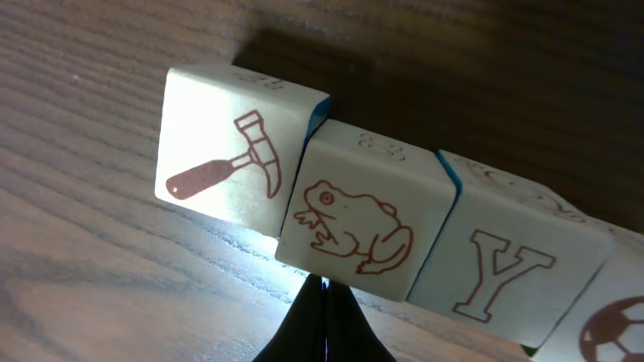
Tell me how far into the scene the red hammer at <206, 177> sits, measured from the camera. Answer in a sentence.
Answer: Looking through the camera, the red hammer at <206, 177> is about 69 mm away.
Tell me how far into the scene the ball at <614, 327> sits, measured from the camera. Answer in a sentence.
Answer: Looking through the camera, the ball at <614, 327> is about 64 mm away.
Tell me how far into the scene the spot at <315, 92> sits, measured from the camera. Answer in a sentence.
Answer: Looking through the camera, the spot at <315, 92> is about 81 mm away.
